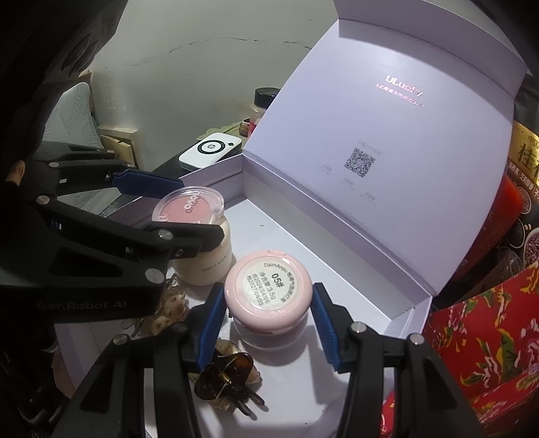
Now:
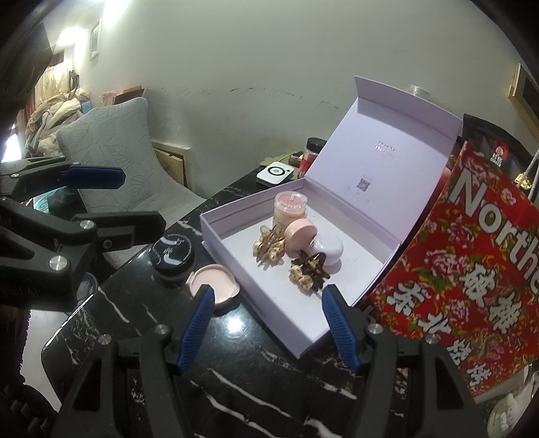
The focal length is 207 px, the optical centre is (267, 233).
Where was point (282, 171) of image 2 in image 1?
[220, 146]
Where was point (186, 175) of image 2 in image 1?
[137, 162]
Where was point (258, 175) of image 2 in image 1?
[181, 158]
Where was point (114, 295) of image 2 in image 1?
out of view
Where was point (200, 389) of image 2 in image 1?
out of view
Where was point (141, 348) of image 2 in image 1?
on the gripper
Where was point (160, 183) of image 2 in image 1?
hidden
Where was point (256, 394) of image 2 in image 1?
out of view
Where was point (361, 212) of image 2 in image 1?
[356, 224]
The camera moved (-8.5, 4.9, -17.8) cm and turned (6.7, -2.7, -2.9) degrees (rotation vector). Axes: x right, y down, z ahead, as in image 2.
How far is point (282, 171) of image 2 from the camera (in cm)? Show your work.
In image 1: (220, 146)
Lens distortion: too large to triangulate
Estimated depth ≈ 48.1 cm
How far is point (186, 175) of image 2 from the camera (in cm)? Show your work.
In image 1: (137, 162)
Lens distortion: too large to triangulate
Estimated depth ≈ 91.9 cm
